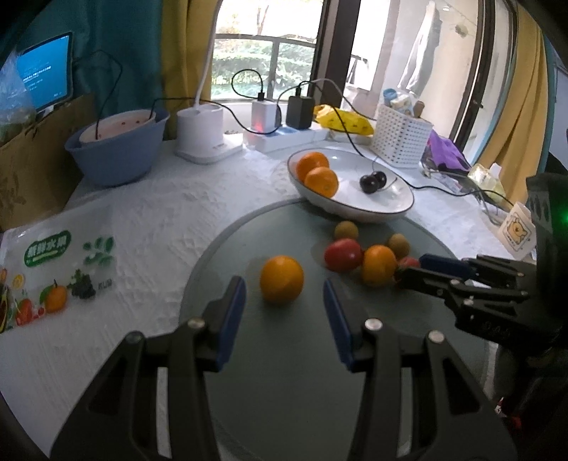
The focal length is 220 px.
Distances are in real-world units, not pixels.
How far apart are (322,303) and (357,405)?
8.6 cm

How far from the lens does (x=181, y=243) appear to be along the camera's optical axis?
0.19 m

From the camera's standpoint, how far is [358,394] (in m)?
0.11

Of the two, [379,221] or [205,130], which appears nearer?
[379,221]

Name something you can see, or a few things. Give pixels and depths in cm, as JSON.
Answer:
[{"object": "orange", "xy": [282, 279], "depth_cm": 14.5}]

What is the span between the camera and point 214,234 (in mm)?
203

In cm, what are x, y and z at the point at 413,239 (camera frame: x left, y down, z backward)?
(-16.3, 1.2, -23.5)

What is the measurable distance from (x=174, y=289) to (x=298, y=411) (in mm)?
128

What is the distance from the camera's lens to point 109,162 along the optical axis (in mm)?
189

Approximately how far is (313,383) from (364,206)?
210 millimetres

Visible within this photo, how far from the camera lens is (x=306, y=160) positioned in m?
0.26

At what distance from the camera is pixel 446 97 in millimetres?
1075

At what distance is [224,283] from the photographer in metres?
0.17

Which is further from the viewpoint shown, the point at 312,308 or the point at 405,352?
the point at 312,308

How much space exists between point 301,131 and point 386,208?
0.23m

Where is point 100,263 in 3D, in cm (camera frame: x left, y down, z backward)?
(17.1, 3.2, -15.1)

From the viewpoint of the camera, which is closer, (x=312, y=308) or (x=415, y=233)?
(x=312, y=308)

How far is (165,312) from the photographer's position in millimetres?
138
